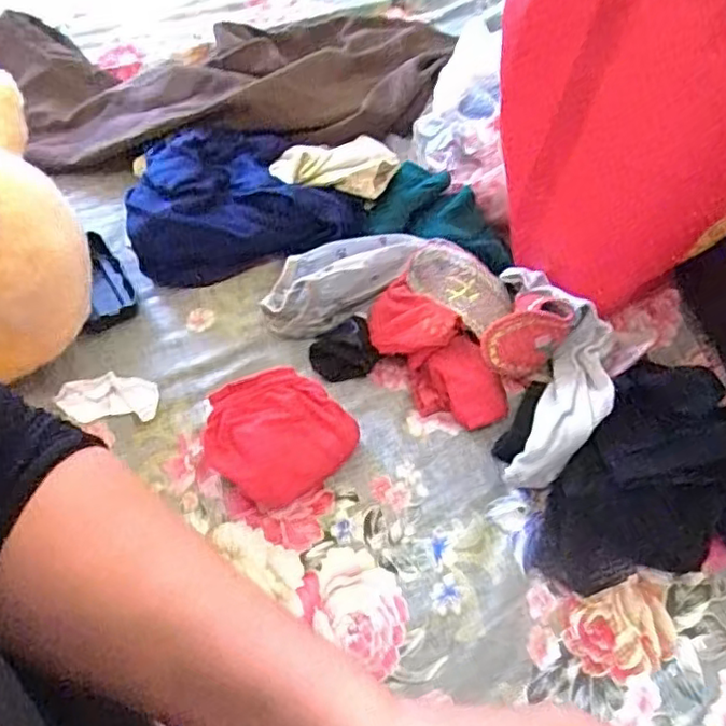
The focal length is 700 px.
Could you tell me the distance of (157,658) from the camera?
260mm

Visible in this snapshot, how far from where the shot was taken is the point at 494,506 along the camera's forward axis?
0.512m

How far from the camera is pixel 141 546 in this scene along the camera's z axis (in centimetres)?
27.5

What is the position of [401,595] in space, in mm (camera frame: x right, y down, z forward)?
(26, 159, 480)

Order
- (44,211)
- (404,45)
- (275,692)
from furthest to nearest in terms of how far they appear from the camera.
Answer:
(404,45) → (44,211) → (275,692)

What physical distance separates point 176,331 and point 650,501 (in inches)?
15.82

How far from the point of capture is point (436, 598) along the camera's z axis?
477 mm

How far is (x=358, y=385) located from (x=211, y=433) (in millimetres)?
128

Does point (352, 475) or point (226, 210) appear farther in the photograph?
point (226, 210)

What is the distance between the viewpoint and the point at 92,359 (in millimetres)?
590

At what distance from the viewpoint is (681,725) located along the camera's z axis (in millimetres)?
439

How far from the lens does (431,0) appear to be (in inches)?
37.32

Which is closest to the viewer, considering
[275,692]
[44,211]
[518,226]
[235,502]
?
[275,692]

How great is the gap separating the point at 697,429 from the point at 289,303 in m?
0.320

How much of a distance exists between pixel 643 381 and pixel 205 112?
46.5 centimetres

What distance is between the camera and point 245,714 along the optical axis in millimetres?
252

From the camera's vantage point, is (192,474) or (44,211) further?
(192,474)

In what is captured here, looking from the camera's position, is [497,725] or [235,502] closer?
[497,725]

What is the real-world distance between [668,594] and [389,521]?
19.8 centimetres

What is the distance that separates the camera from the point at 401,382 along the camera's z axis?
0.569 metres

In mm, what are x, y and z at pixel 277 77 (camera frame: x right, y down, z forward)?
(-84, -280, 686)

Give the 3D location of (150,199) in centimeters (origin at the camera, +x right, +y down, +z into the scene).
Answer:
(-18.6, -14.3, 61.2)

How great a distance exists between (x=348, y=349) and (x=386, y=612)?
0.202m
